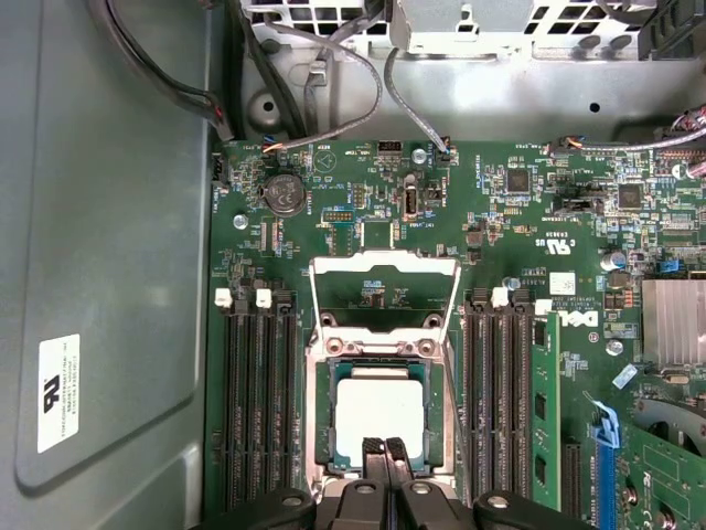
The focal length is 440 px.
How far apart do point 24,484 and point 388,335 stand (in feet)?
0.49

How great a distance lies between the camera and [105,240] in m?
0.14

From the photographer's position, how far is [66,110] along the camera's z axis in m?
0.12

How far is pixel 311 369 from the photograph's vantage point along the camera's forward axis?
225 millimetres

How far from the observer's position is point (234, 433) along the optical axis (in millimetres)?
225

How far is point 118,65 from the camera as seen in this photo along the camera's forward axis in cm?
15.0

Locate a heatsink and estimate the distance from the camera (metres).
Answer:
(672,320), 0.210 metres

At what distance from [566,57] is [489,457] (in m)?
0.22

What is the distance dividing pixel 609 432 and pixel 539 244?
3.81 inches

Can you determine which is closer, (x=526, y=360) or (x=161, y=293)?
(x=161, y=293)

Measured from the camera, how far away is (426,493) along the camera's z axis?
105 millimetres

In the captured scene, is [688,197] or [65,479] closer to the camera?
[65,479]

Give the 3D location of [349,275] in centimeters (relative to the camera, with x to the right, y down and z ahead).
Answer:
(-0.2, 0.3, 22.9)

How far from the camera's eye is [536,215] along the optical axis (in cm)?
22.8

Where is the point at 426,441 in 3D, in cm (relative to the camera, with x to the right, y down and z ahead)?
(3.7, 8.6, 22.0)

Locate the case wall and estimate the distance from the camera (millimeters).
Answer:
(110,277), 147 millimeters

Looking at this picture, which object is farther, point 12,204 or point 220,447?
point 220,447

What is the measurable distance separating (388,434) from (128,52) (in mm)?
192

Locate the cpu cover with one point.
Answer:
(384, 263)

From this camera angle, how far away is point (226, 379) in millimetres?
223
